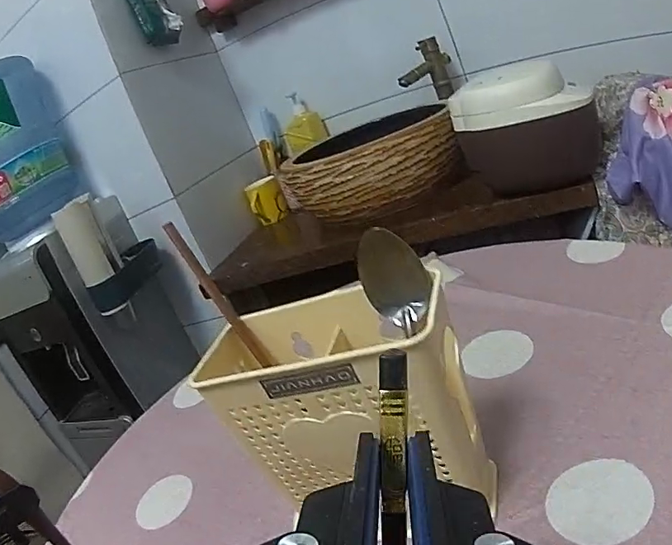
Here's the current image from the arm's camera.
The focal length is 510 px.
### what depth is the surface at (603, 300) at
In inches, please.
17.2

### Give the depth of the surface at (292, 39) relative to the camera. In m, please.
1.206

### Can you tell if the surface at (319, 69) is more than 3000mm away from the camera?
no

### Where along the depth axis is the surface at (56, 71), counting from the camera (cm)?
97.6

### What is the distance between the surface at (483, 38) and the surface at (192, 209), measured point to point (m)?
0.770

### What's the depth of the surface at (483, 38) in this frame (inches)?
42.1

